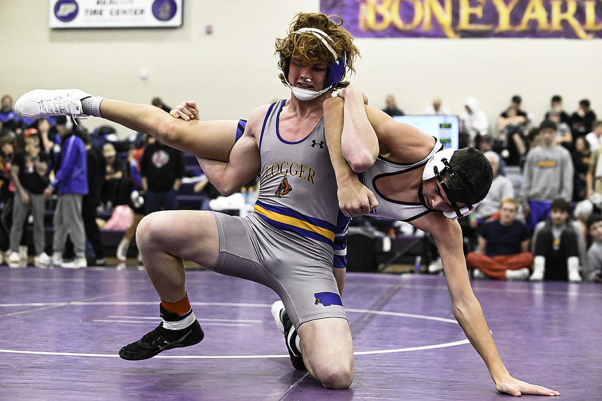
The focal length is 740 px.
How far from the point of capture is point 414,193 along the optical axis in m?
2.83

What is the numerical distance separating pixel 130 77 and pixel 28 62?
223 cm

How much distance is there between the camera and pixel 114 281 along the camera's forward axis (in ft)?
22.2

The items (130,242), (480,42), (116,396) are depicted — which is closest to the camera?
(116,396)

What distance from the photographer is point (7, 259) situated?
9.04 metres

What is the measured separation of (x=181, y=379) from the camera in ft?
8.80

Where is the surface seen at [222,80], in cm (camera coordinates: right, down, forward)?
(-154, -234, 1448)

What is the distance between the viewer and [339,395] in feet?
8.13

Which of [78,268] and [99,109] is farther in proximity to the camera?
[78,268]

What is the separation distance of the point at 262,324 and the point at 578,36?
11019 millimetres

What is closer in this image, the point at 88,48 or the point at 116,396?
the point at 116,396

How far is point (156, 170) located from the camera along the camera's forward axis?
29.7 ft

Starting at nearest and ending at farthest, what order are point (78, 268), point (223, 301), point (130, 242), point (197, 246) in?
point (197, 246) < point (223, 301) < point (78, 268) < point (130, 242)

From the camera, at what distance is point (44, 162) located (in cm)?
934

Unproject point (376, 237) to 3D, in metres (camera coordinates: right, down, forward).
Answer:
(0.94, 0.46, 9.27)

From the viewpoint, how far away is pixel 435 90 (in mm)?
13781

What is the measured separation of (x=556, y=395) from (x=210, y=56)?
502 inches

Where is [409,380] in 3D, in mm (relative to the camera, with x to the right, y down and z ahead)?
(404, 669, 2756)

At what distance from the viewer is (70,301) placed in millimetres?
5105

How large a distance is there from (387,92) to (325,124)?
11429 millimetres

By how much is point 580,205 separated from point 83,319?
244 inches

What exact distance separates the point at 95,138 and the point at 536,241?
25.5 ft

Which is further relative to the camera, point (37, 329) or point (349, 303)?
point (349, 303)
